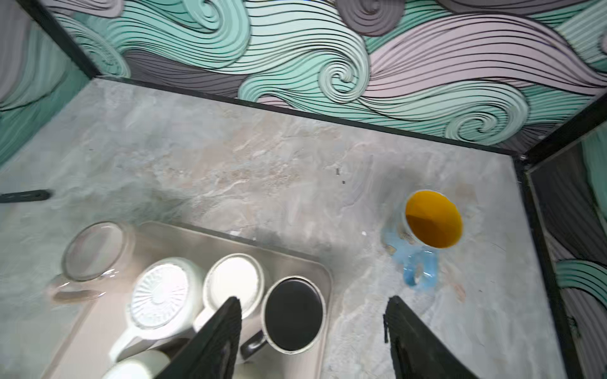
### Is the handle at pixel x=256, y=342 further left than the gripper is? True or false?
true

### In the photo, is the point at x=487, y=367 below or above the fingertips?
In the photo, the point at x=487, y=367 is below the fingertips.

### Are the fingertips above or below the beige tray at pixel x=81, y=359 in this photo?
The fingertips appear above the beige tray at pixel x=81, y=359 in the photo.

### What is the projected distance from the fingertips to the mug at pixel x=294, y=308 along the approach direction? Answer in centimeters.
Estimated 10.9 cm.

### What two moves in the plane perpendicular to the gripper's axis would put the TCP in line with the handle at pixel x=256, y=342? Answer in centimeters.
Move 6.5 cm to the left and 18.5 cm down.

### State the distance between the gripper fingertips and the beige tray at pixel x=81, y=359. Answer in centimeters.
It's 44.6 cm.

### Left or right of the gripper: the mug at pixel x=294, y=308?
Pretty sure it's left.

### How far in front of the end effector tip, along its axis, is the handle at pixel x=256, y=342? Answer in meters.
Approximately 0.089 m.

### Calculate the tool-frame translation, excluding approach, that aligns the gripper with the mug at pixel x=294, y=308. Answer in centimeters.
The alignment correction needed for the mug at pixel x=294, y=308 in gripper coordinates is 2.0 cm to the left and 15.5 cm down.

